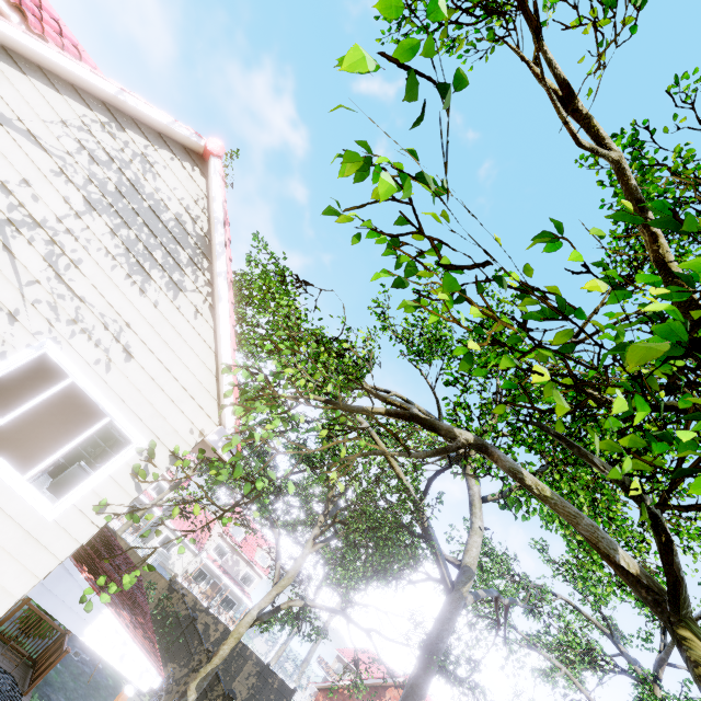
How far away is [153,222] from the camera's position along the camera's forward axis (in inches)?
233

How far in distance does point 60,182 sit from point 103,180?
56 cm

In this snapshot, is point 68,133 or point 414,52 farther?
point 68,133

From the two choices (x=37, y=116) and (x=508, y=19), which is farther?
(x=508, y=19)

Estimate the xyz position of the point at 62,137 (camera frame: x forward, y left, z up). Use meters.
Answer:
(5.41, 4.43, 3.29)

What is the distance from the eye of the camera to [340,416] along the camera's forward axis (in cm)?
564

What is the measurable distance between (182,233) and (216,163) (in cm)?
151

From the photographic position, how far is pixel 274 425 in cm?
527

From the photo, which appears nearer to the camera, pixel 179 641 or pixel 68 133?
pixel 68 133

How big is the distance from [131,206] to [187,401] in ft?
11.0

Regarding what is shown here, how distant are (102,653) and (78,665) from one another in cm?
910

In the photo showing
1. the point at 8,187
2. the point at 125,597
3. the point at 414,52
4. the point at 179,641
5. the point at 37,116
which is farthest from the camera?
the point at 179,641

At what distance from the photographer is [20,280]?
4.82 metres

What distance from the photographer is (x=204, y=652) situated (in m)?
14.4

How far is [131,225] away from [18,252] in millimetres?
1519

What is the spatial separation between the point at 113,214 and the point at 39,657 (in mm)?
11901

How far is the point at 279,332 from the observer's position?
18.3 feet

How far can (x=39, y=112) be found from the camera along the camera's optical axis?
530 centimetres

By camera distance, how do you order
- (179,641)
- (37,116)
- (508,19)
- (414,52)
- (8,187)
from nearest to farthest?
(414,52) < (8,187) < (37,116) < (508,19) < (179,641)

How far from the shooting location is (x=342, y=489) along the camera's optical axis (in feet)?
16.3

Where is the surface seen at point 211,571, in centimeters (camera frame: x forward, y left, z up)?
(4003, 1582, -2521)

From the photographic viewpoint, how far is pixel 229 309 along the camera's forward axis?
650cm

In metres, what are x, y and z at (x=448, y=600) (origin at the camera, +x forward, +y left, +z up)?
(13.40, -3.75, -9.57)
